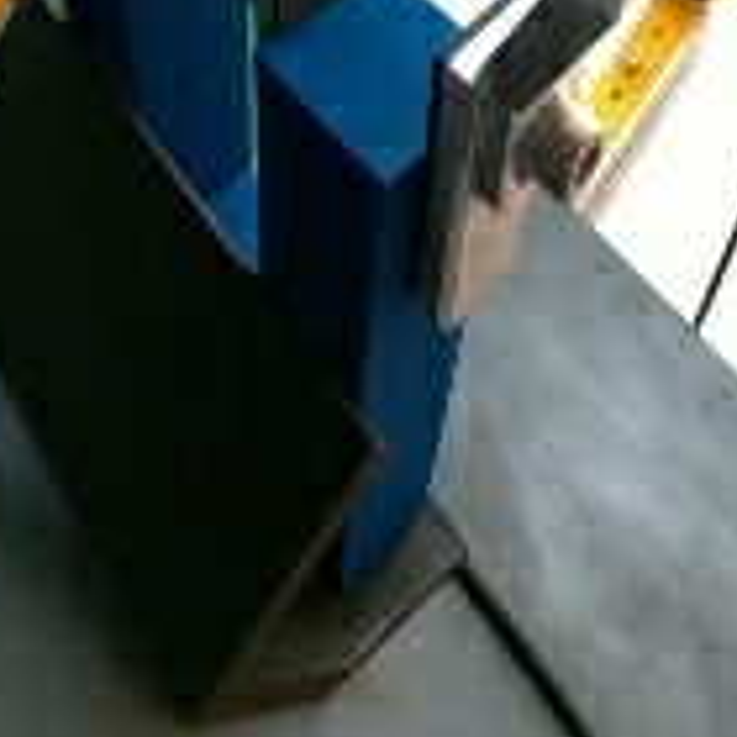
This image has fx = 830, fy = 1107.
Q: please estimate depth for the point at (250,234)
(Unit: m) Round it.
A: Close to 0.20m.
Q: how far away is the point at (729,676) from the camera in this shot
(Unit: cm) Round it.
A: Estimated at 36cm.
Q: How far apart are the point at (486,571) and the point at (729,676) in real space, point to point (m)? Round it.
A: It comes to 0.11m.
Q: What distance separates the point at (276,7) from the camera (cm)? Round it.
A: 13cm or so.
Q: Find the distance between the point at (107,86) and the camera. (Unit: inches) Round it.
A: It's about 7in away.
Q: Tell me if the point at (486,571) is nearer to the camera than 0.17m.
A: no
